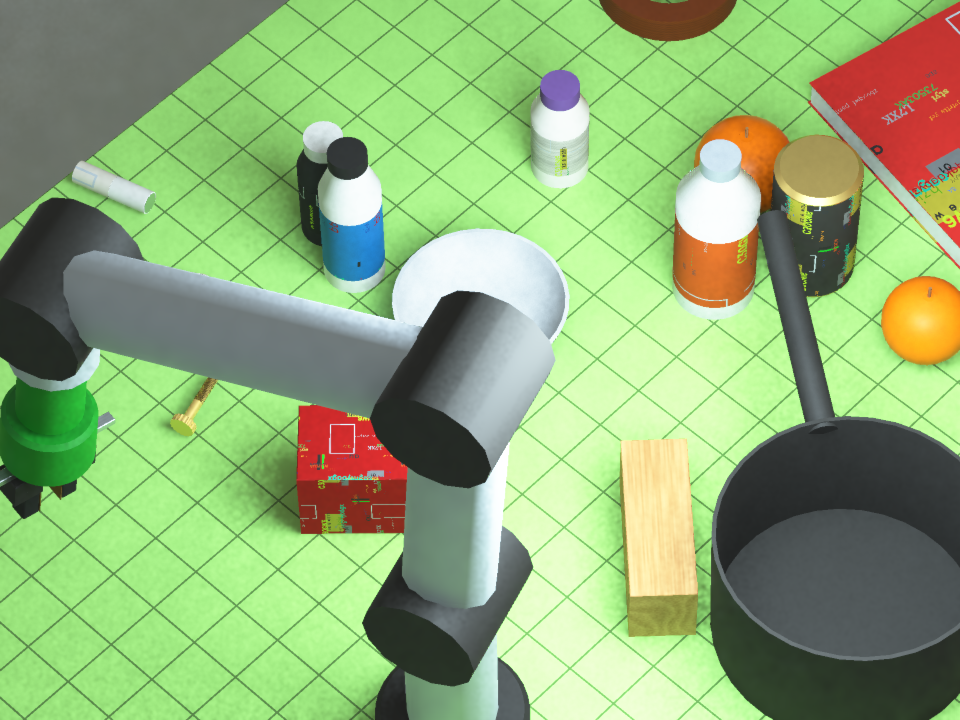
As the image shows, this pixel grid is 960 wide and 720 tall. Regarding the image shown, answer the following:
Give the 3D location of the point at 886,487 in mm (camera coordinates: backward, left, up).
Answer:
(-2911, -292, -92)

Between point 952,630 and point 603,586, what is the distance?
0.28 meters

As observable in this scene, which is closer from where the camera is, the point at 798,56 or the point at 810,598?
the point at 810,598

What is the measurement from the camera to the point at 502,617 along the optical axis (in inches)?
105.45

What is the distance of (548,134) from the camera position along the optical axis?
10.059ft

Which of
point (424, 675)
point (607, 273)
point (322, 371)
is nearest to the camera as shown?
point (322, 371)

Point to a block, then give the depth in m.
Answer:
(658,538), 2.868 m

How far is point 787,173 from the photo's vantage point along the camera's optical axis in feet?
9.74

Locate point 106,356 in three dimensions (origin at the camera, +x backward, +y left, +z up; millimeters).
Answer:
(-3033, 279, 3)

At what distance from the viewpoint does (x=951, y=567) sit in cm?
291.2

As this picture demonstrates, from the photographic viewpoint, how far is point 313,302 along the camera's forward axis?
2.54 metres

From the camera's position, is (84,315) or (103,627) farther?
(103,627)

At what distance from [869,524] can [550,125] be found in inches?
15.54

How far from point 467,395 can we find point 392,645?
305mm

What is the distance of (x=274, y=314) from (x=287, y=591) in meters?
0.42

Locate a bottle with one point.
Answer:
(351, 218)

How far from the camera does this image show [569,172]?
310.3cm

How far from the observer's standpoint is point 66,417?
2.75 m

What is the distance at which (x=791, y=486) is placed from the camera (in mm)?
2905
